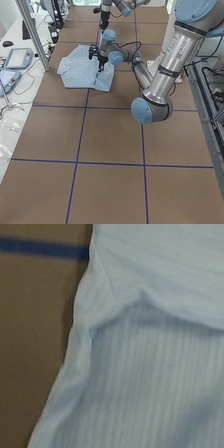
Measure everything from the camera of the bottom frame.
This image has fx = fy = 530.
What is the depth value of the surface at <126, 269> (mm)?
333 millimetres
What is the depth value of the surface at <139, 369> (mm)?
327 millimetres
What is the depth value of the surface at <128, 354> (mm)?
328 millimetres
